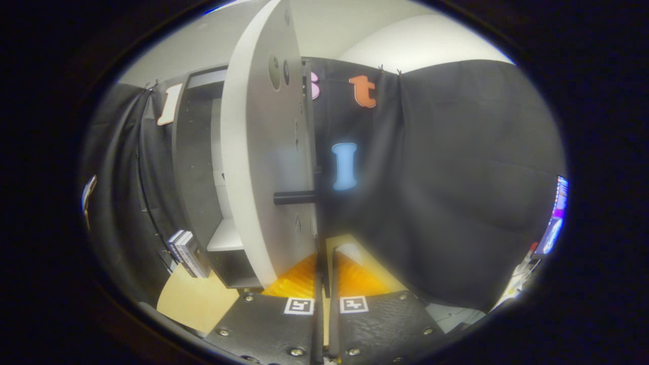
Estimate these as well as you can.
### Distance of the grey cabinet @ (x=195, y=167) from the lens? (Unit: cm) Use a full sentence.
The estimated depth of the grey cabinet @ (x=195, y=167) from the camera is 40.0 centimetres.

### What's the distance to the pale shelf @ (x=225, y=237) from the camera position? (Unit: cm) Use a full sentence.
Judging by eye, the pale shelf @ (x=225, y=237) is 44.6 centimetres from the camera.

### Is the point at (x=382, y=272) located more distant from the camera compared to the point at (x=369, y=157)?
No

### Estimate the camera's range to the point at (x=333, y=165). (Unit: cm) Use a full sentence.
Relative to the camera, the point at (x=333, y=165) sits at a depth of 93.7 centimetres.

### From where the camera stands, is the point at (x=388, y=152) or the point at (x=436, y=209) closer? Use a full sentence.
When the point at (x=388, y=152) and the point at (x=436, y=209) are compared by distance to the camera, the closer is the point at (x=436, y=209).

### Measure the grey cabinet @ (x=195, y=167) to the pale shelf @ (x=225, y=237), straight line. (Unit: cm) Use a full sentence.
The Euclidean distance from the grey cabinet @ (x=195, y=167) to the pale shelf @ (x=225, y=237) measures 27.8 centimetres.

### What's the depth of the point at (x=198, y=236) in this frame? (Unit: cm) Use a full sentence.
Seen from the camera, the point at (x=198, y=236) lies at a depth of 34.4 centimetres.

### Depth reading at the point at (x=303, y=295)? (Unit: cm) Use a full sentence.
The camera is separated from the point at (x=303, y=295) by 8.1 centimetres.

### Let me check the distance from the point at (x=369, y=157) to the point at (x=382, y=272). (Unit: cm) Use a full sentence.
The actual distance between the point at (x=369, y=157) and the point at (x=382, y=272) is close to 74.6 centimetres.

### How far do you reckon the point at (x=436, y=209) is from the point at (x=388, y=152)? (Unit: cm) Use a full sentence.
Measured point to point, the point at (x=436, y=209) and the point at (x=388, y=152) are 50.1 centimetres apart.

